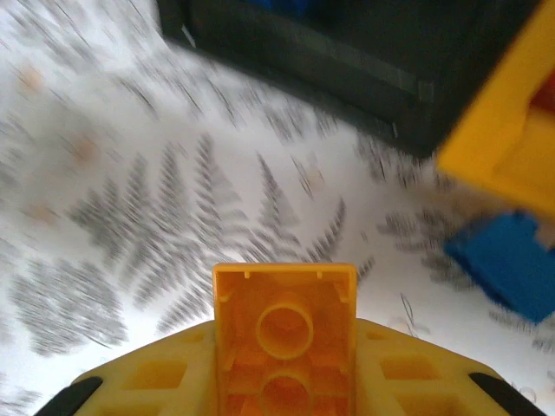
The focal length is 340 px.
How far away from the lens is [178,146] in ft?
0.556

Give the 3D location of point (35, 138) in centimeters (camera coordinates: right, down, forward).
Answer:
(-13.9, -4.0, 19.0)

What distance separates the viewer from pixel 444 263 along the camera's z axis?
13.9 cm

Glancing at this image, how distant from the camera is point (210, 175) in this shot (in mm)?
165

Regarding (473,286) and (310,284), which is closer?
(310,284)

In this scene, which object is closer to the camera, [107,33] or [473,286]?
[473,286]

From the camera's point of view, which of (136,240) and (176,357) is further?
(136,240)

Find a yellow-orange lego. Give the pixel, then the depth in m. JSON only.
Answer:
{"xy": [285, 321], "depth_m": 0.078}

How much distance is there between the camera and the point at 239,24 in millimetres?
120

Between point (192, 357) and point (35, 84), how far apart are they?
20.0cm

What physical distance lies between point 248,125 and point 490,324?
0.441 ft

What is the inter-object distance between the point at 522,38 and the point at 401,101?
34 mm

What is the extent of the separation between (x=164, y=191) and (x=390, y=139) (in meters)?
0.111

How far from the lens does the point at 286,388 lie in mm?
78

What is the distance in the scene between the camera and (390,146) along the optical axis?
119 millimetres

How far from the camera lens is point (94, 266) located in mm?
177

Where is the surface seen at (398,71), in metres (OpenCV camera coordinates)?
(0.036, -0.041, 0.102)

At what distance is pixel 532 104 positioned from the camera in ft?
0.301
